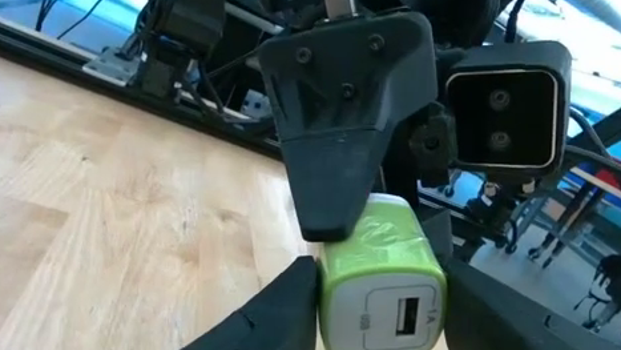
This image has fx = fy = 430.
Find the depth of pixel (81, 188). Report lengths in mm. 342 mm, roughly.
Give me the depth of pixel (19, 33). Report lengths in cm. 55.2 cm, roughly.
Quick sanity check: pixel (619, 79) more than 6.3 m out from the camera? nope
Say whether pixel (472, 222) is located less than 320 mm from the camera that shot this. nope
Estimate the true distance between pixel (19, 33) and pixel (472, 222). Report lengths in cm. About 71.2 cm apart.
